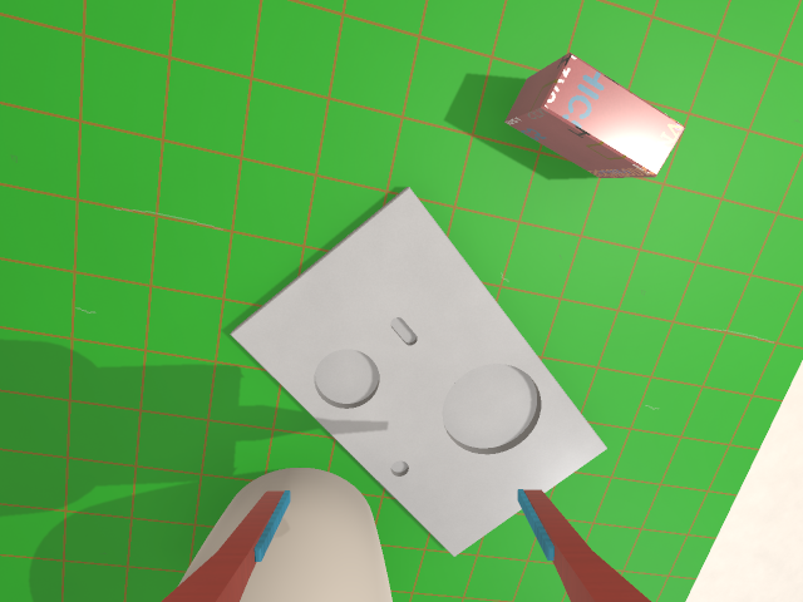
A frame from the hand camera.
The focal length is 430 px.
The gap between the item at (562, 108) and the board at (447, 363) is 0.049 metres.
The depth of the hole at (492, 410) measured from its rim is 0.005 metres.
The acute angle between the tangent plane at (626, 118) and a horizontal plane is 0 deg.
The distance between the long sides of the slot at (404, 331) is 0.006 metres.
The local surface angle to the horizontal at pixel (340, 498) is 81 deg.
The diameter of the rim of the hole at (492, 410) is 0.050 metres.
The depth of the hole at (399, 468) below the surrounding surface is 0.003 metres.
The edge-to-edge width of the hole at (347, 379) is 0.030 metres.
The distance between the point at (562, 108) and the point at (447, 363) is 0.116 metres.
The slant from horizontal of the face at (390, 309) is 0 deg.
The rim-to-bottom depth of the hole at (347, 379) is 0.005 metres.
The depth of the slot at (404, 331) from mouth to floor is 0.003 metres.
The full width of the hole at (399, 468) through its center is 0.009 metres.
